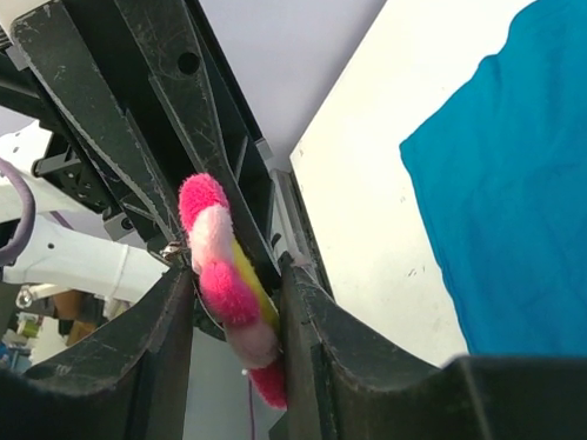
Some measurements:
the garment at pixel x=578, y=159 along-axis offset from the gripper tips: 17 cm
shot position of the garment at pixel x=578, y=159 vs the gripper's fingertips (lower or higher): Higher
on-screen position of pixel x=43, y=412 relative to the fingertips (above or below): Below
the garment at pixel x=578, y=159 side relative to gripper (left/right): Right
